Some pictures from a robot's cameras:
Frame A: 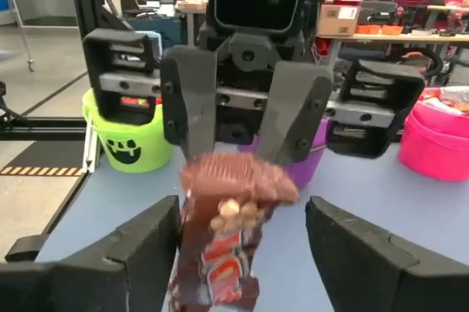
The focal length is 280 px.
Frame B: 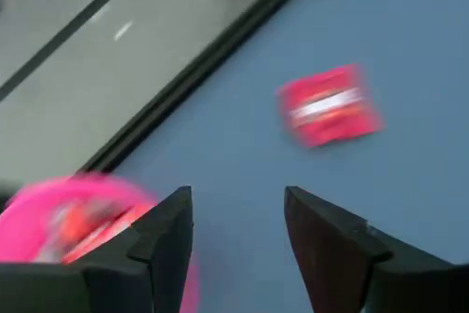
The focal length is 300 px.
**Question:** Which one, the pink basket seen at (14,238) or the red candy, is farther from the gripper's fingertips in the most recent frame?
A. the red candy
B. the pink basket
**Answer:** A

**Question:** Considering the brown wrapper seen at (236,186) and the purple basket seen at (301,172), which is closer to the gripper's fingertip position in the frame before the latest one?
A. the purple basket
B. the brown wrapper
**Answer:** B

